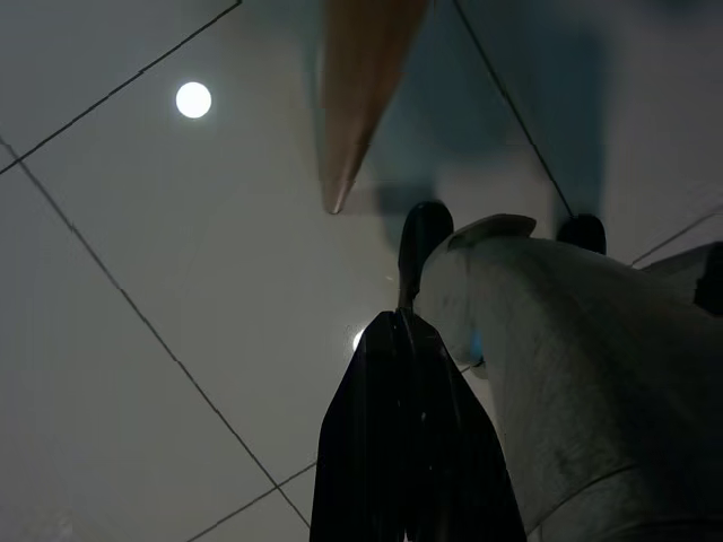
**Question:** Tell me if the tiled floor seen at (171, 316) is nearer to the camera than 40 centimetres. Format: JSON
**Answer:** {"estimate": false}

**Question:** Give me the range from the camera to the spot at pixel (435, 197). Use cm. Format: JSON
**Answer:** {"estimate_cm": 60.0}

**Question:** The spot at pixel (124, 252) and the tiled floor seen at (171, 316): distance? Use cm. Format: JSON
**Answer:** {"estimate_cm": 10.7}

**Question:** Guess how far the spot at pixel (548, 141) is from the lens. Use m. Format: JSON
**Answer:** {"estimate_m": 0.586}

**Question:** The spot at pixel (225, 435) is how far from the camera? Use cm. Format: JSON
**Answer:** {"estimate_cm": 68.0}

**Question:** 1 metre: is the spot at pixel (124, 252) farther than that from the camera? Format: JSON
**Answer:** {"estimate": false}

